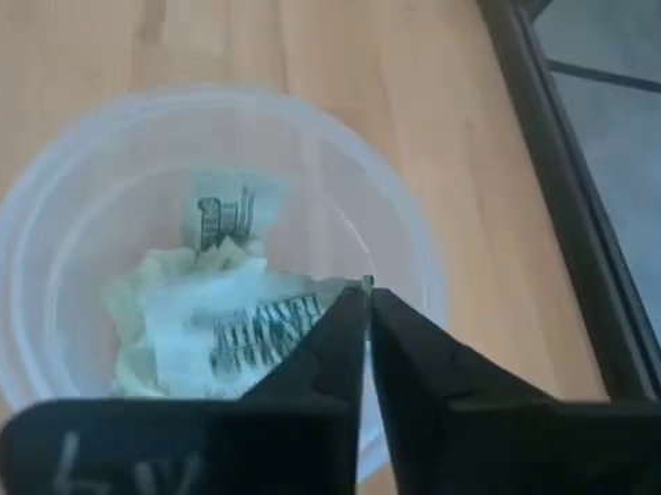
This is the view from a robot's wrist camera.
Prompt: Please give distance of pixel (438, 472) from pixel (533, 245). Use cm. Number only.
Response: 22.9

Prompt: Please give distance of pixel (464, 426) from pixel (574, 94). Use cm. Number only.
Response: 237.7

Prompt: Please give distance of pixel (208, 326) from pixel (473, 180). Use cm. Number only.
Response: 19.6

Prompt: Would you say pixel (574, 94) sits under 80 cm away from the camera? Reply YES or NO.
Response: NO.

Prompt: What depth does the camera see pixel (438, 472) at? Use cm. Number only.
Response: 6.4

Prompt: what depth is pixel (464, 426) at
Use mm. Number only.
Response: 55

